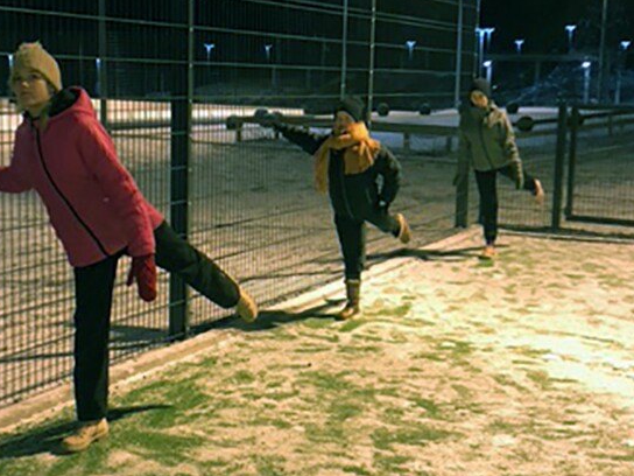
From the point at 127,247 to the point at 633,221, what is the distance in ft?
28.6

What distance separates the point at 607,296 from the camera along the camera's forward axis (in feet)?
26.7

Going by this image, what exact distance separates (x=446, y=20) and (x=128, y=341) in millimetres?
6042

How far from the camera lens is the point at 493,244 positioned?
9.90 m

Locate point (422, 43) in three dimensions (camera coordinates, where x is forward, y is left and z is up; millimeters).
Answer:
(10368, -1148, 2113)

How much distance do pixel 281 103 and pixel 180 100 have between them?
53.3 inches

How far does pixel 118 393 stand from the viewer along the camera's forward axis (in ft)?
17.5

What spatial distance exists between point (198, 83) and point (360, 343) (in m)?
2.07

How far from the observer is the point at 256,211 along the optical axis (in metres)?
12.7

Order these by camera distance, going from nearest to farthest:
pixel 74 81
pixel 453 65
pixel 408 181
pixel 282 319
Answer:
1. pixel 74 81
2. pixel 282 319
3. pixel 453 65
4. pixel 408 181

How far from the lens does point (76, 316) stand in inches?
179

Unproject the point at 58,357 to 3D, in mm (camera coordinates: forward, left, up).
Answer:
(5902, 1611, -746)

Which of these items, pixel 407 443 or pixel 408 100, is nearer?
pixel 407 443

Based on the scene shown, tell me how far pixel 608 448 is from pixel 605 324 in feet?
8.52

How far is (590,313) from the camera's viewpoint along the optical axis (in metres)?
7.57

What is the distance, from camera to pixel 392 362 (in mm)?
6098

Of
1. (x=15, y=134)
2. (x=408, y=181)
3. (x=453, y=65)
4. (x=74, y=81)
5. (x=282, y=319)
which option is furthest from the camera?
(x=408, y=181)

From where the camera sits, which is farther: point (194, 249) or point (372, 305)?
point (372, 305)

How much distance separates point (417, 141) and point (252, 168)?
9142 millimetres

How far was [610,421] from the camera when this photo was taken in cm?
512

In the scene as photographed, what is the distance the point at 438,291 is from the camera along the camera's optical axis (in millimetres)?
8198

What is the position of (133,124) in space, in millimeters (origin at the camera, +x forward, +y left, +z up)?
(6449, 1250, 774)

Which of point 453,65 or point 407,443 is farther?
point 453,65
